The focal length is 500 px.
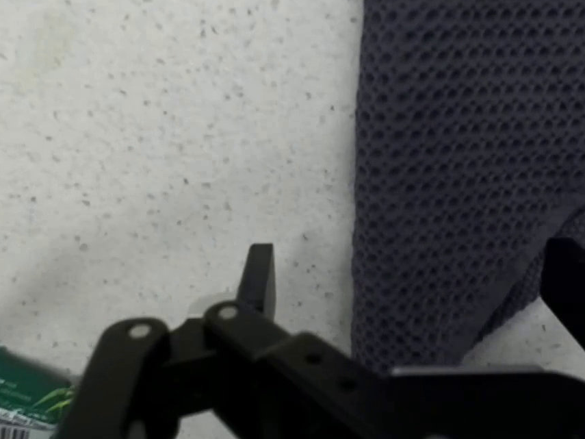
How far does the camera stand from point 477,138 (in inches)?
6.44

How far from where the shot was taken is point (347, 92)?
17.7cm

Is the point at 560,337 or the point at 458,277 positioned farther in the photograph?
the point at 560,337

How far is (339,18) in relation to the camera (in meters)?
0.169

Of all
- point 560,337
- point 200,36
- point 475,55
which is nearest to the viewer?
point 475,55

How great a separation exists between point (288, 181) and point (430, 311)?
0.070 meters

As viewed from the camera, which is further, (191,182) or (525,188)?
(191,182)

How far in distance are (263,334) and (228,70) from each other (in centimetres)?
10.9

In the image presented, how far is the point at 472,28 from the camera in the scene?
15.2 centimetres

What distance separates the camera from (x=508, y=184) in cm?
16.9

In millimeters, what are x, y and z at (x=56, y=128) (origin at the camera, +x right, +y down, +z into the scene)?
(-89, -34, 192)

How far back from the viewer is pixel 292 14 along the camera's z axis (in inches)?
6.70

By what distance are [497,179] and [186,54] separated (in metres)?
0.118

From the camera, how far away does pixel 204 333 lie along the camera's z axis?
0.114 m

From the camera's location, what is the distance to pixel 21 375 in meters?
0.216

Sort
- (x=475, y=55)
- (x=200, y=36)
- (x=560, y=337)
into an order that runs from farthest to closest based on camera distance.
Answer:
1. (x=560, y=337)
2. (x=200, y=36)
3. (x=475, y=55)

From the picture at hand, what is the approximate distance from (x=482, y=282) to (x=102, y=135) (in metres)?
0.150

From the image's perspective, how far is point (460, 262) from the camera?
17.3 cm

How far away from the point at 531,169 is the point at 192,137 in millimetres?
122

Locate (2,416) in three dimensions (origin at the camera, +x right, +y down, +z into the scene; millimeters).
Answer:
(-114, 78, 206)

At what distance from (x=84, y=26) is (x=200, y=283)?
10.6 cm

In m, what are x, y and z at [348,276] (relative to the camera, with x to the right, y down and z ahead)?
(0.023, 0.023, 0.202)

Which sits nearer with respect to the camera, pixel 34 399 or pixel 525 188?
pixel 525 188
